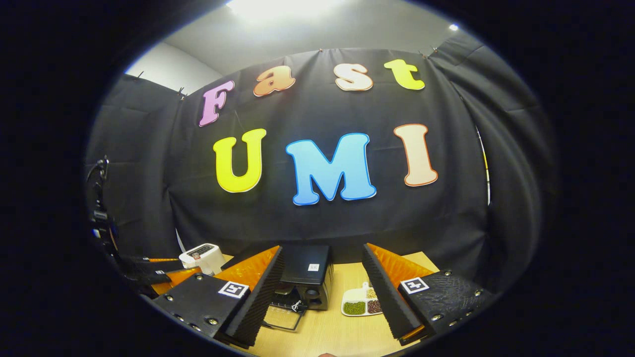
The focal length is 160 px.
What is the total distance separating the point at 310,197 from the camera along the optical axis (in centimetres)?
63.3

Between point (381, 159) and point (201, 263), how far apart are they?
0.832 metres

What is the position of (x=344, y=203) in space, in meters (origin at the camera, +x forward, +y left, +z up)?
(0.618, -0.101, -0.097)

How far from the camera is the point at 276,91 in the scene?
65.1cm

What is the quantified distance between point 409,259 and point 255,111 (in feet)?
3.517

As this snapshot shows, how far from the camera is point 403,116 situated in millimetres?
572

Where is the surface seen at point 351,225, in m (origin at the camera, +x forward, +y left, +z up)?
(0.617, -0.134, -0.200)

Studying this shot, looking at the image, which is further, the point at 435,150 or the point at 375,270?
the point at 435,150

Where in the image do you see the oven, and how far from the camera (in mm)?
(304,275), 359 mm

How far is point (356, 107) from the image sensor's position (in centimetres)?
60.3

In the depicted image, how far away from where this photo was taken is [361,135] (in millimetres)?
599

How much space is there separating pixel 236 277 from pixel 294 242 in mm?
615

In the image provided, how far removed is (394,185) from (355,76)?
0.625 meters

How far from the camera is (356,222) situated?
24.16 inches

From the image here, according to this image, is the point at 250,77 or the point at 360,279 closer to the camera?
the point at 360,279

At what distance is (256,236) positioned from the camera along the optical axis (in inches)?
26.35

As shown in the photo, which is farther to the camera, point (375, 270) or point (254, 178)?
point (254, 178)

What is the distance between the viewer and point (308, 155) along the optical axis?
629 millimetres
